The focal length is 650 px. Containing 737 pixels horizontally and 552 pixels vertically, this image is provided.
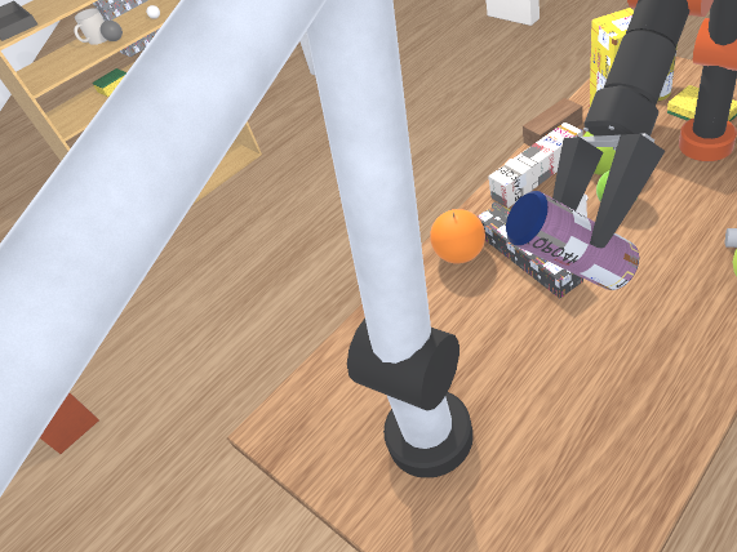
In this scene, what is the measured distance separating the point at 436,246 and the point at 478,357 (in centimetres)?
18.4

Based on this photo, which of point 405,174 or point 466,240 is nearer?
point 405,174

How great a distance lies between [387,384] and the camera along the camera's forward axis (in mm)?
645

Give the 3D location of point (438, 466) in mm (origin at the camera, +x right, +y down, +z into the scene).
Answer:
(81, 219, 740)

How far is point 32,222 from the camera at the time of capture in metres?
0.322

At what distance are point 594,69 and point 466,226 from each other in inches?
14.30

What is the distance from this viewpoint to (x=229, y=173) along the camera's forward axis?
9.160 feet

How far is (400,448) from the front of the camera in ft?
2.498

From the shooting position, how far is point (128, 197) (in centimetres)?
32.7

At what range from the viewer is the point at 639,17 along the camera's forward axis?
58.8 centimetres

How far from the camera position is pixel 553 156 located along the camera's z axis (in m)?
1.041

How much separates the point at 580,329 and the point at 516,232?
33.8 cm

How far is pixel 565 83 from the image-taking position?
2717mm

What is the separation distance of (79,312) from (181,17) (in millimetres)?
160

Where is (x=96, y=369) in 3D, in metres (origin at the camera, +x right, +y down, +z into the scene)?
(-0.880, 0.307, 2.224)

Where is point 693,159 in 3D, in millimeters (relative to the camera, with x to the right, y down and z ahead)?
(532, -192, 1012)

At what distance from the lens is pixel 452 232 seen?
0.931 metres

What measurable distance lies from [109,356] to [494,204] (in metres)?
1.653

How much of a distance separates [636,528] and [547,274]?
351mm
